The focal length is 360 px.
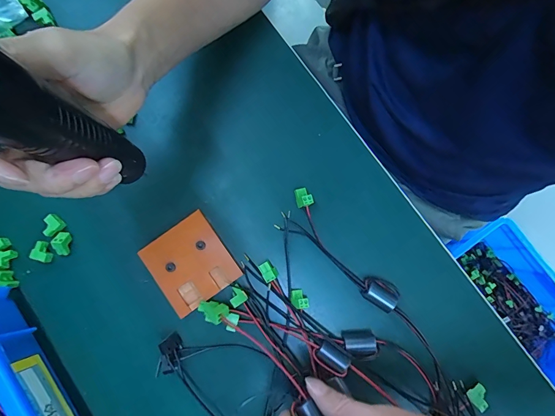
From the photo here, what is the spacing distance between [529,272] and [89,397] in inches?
39.50

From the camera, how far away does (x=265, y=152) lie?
1.347 feet

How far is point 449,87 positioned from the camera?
0.994 feet

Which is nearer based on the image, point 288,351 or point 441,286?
point 288,351

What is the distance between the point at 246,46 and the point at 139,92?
0.496 ft

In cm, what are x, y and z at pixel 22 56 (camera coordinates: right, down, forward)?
(-13.0, -7.7, 18.4)

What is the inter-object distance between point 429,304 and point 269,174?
238mm

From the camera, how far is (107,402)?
34.0 centimetres

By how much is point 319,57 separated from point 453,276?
0.330 m

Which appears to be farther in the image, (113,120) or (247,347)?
(247,347)

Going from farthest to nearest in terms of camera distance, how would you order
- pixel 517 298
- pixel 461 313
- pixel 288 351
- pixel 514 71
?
pixel 517 298 → pixel 461 313 → pixel 288 351 → pixel 514 71

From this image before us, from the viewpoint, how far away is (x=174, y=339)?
33.7cm

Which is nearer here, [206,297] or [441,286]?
[206,297]

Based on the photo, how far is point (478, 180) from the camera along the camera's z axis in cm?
40.4

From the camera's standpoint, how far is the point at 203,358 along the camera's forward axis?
34.6 cm

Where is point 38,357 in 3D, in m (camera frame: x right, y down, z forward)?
(-0.216, 0.135, 0.326)

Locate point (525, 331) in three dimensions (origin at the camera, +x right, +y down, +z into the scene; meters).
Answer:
(0.628, 0.315, 0.917)

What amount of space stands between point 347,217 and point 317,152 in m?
0.091

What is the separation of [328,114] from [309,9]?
2.878ft

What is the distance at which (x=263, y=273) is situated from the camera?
1.103 feet

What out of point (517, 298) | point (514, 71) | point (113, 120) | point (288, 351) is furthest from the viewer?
point (517, 298)

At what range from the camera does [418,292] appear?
1.400ft

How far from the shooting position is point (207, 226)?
35.3 cm
